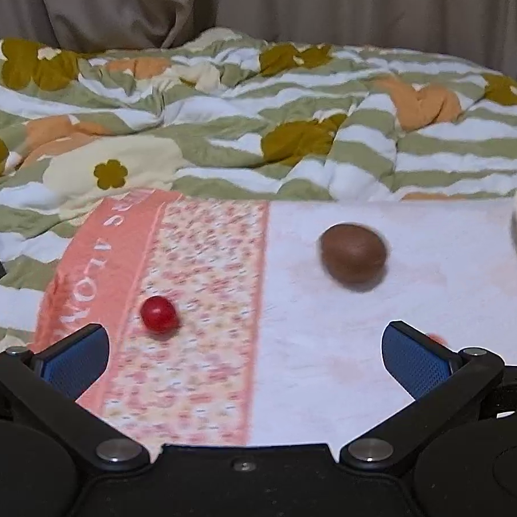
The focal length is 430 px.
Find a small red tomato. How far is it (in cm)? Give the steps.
Position in the image: (158, 315)
Endpoints: (152, 297), (164, 332)
Apparent span = sqrt((164 - 152)**2 + (332 - 297)**2) = 37 px
Real span ~ 3.0 cm
Depth = focal length * real span / apparent span = 430 * 3.0 / 37 = 34.9 cm
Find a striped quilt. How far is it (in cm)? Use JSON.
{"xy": [50, 131], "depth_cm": 89.2}
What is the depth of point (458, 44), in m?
1.356
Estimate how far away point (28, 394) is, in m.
0.076
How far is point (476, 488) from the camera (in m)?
0.047
